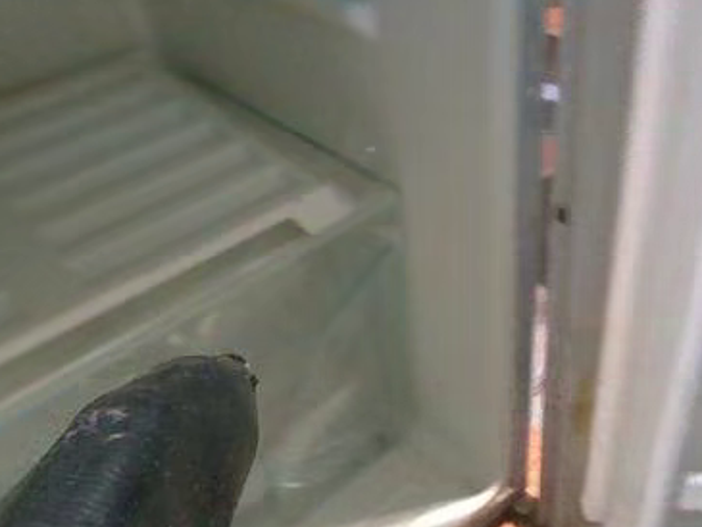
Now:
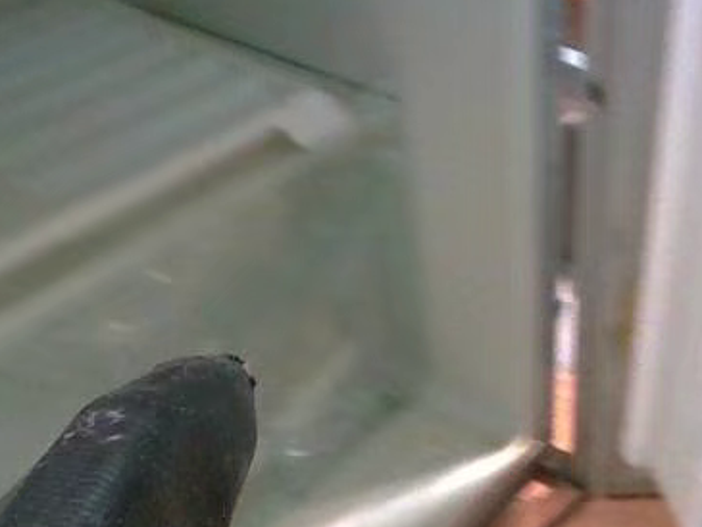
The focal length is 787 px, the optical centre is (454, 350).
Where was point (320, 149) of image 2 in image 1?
[327, 234]
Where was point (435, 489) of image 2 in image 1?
[413, 526]
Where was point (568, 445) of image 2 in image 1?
[538, 493]
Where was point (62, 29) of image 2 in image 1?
[113, 101]
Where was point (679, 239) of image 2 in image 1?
[629, 342]
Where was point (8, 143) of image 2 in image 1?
[60, 215]
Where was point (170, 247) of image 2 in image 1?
[190, 315]
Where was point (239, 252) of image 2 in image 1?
[250, 318]
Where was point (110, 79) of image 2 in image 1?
[151, 157]
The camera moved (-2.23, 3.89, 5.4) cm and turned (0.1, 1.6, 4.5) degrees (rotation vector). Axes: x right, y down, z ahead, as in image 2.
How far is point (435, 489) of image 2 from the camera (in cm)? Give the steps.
Match in image 1: (413, 526)
Lens distortion: small
Without the rotation = (413, 526) rotated by (-0.1, -1.6, -4.5) degrees = (405, 531)
Disparity in y = 531 - 489 = 42 px
Pixels from centre = 531 - 350 = 181 px
Depth = (focal length * move down - pixels from centre * move ahead) / disparity = (787 * 3.89 - 181 * 5.4) / 42 = (3061.43 - 977.4) / 42 = 2084.03 / 42 = 49.6 cm
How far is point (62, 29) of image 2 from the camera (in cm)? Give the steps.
Match in image 1: (113, 101)
Lens distortion: small
Without the rotation = (113, 101) rotated by (-0.1, -1.6, -4.5) degrees = (68, 128)
Disparity in y = 128 - 29 = 99 px
Pixels from centre = 128 - 350 = -222 px
Depth = (focal length * move down - pixels from centre * move ahead) / disparity = (787 * 3.89 - (-222) * 5.4) / 99 = (3061.43 - (-1198.8)) / 99 = 4260.23 / 99 = 43.0 cm
